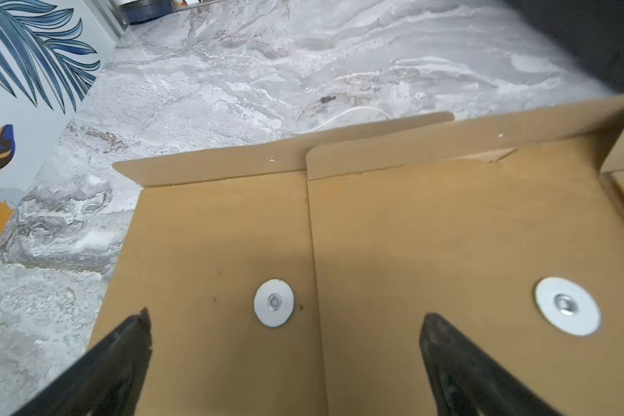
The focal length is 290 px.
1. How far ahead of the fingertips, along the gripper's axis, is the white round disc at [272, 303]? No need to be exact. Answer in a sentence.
Along where the gripper points, the separation between its tips and the white round disc at [272, 303] is 5 centimeters.
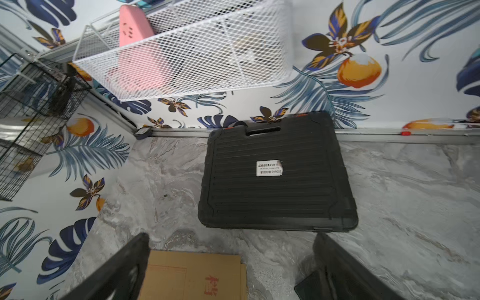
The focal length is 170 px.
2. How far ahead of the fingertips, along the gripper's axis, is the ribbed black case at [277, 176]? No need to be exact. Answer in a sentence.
Along where the gripper points, the separation between its tips and the ribbed black case at [277, 176] is 29 centimeters.
